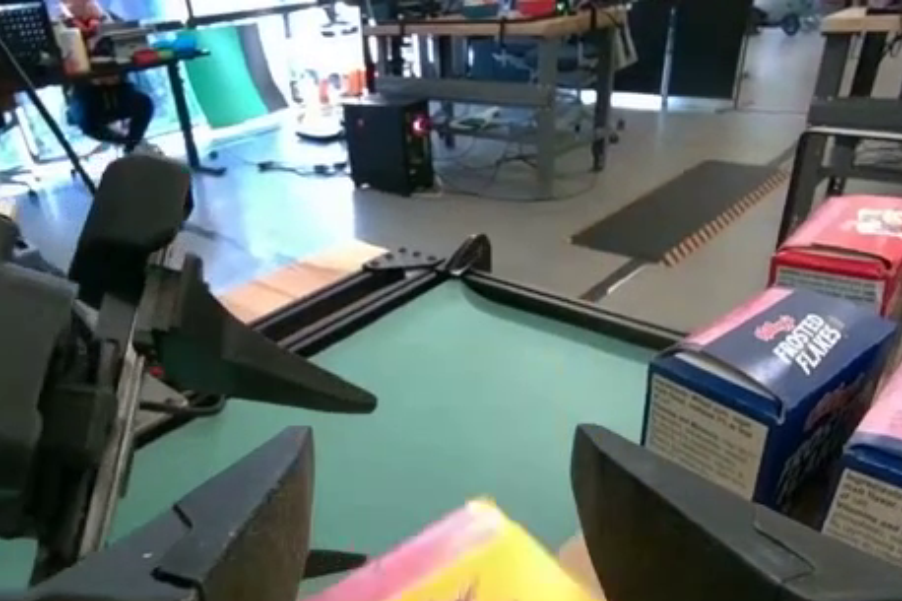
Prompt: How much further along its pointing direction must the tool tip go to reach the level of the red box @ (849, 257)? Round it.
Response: roughly 14 centimeters

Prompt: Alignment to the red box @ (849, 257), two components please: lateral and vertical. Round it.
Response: 16 centimeters right, 0 centimeters up

